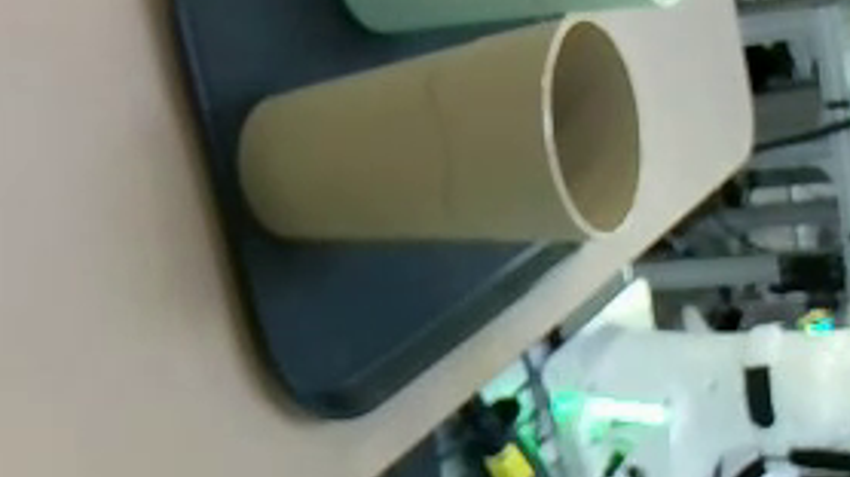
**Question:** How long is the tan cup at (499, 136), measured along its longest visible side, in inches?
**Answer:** 6.5

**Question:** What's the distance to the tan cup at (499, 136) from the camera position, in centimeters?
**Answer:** 39.4

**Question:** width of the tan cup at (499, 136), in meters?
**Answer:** 0.072

